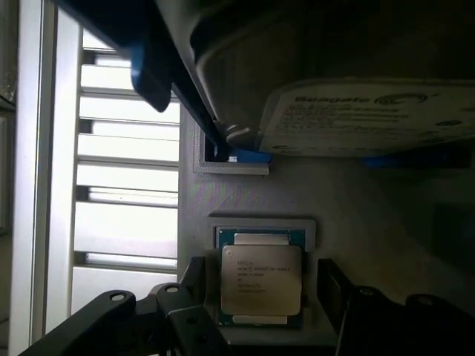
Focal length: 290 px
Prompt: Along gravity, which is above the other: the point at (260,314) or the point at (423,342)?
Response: The point at (423,342).

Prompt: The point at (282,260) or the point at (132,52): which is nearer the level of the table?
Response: The point at (282,260).

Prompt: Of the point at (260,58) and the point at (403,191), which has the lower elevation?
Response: The point at (403,191).

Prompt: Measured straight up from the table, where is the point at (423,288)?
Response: ~0.0 cm.

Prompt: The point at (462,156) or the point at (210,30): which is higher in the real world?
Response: The point at (210,30).

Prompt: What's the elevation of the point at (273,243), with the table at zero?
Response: ~1.5 cm.

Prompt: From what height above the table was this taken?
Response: ~16.8 cm.

